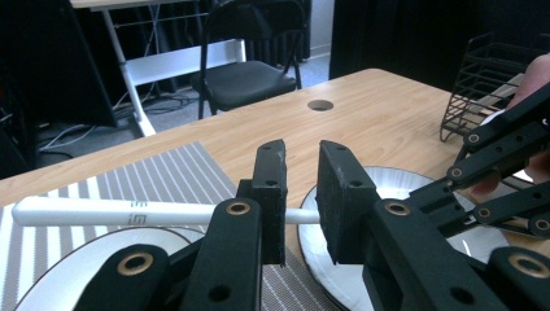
What's the depth to point (22, 65) in m? Roughly is fine. -> 1.38 metres
i need the depth for point (161, 236)
Give it in m. Roughly is fine. -> 0.21 metres
Depth to point (257, 196), please. Give it in m. Roughly is fine. -> 0.07 metres
Does point (518, 125) appear closer to the camera than point (103, 36) in this picture? -> yes
Which one is more distant from the lens: point (226, 210) or point (327, 16)? -> point (327, 16)
